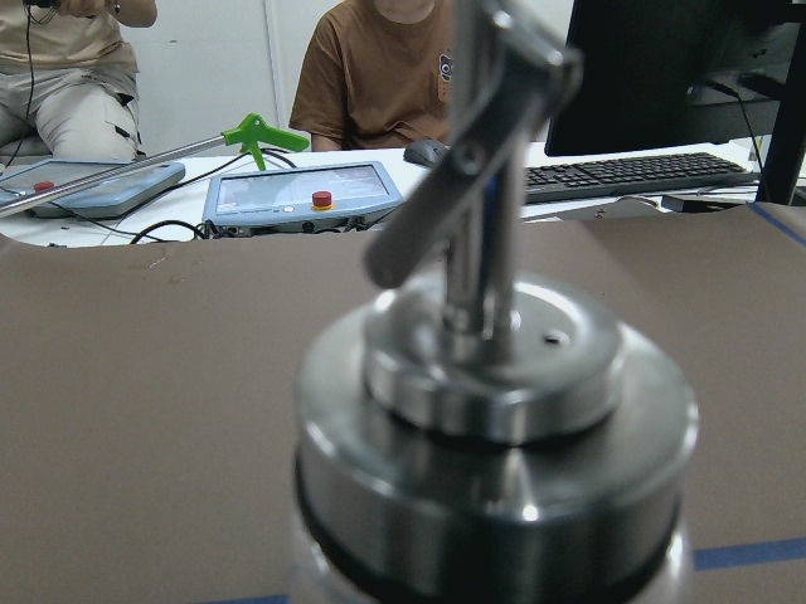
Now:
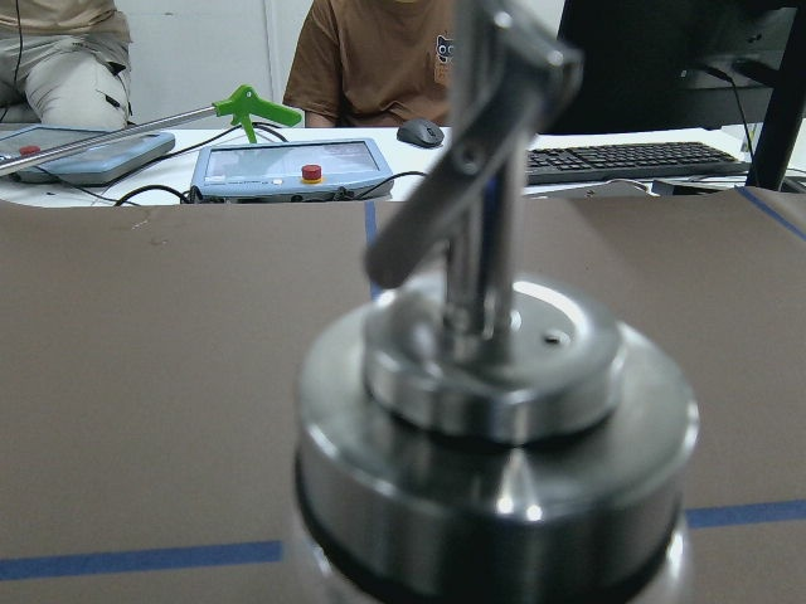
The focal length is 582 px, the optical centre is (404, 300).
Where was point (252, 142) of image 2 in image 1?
[261, 169]
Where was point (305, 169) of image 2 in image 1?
[315, 196]
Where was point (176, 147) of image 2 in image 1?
[187, 177]
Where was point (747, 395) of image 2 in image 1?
[772, 423]
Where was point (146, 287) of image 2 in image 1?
[167, 328]
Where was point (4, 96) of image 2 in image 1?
[17, 129]
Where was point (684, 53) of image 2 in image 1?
[689, 71]
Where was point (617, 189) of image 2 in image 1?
[627, 207]
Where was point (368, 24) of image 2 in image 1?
[371, 47]
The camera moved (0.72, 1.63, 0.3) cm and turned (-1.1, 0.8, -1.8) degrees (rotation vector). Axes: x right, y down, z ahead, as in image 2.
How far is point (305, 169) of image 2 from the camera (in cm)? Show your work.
Match in image 1: (315, 196)
Lens distortion: small
Without the rotation = (315, 196) rotated by (1.1, -0.8, 1.8) degrees = (310, 181)
Disparity in y = 181 - 169 = 12 px
Pixels from centre = 181 - 300 = -119 px
Depth = (focal length · move down - pixels from centre · move ahead) / disparity = (582 · 1.63 - (-119) · 0.3) / 12 = (948.66 - (-35.7)) / 12 = 984.36 / 12 = 82.0 cm
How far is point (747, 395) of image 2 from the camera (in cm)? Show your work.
Match in image 1: (772, 423)
Lens distortion: small
Without the rotation = (772, 423) rotated by (1.1, -0.8, 1.8) degrees = (755, 422)
Disparity in y = 422 - 395 = 27 px
Pixels from centre = 422 - 300 = 122 px
Depth = (focal length · move down - pixels from centre · move ahead) / disparity = (582 · 1.63 - 122 · 0.3) / 27 = (948.66 - 36.6) / 27 = 912.06 / 27 = 33.8 cm
